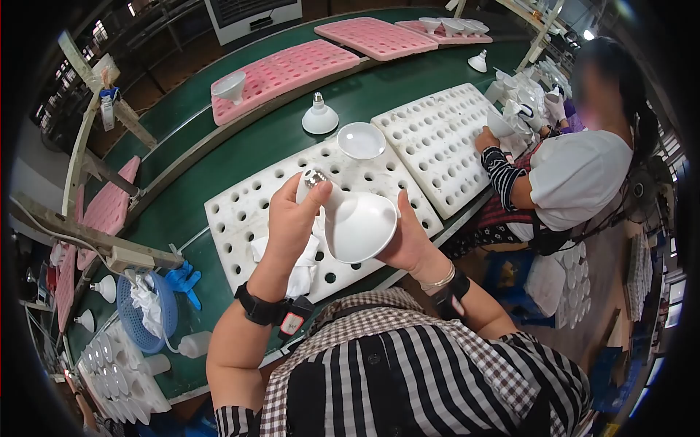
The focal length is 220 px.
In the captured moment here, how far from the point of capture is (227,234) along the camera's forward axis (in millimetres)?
519

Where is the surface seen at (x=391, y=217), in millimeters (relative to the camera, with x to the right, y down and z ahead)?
(56, 0, 300)

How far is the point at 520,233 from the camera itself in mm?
531

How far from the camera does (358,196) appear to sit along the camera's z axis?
0.296m

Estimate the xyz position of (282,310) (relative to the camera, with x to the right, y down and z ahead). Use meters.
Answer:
(-0.090, 0.124, 0.271)

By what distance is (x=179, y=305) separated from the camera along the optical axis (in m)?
0.489

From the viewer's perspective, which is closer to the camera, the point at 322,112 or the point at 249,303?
the point at 249,303

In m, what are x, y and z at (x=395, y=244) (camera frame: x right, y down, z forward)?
(0.068, 0.040, 0.327)

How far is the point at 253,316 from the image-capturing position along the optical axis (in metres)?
0.249

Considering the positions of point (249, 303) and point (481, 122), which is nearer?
point (249, 303)

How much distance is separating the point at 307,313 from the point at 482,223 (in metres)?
0.651

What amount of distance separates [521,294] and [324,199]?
1.135 meters

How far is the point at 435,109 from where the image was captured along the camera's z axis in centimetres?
66.9

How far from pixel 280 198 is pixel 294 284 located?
261mm

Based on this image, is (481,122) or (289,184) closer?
(289,184)

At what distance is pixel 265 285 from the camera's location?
25.1 centimetres

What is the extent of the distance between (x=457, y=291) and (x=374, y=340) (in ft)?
0.525

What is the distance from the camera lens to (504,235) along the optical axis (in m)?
0.615

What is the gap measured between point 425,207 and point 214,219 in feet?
1.857

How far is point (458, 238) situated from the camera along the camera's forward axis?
0.920 metres

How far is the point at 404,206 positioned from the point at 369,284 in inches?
11.92
